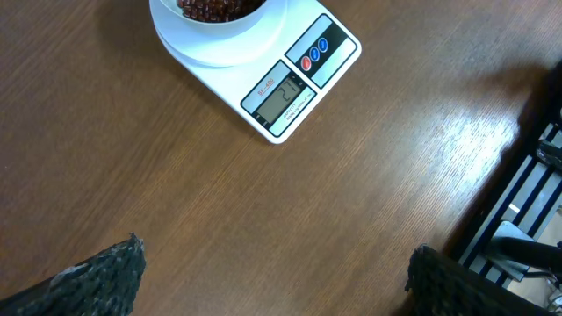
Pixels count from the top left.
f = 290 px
[request] Forward distance along the approach axis, fingertips to the scale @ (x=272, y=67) (cm)? Digits only.
[reply] 24.9
[request] how far to strafe and how far to raise or lower to aim at the scale
Give it in cm.
[reply] 1.0 left and 2.5 up
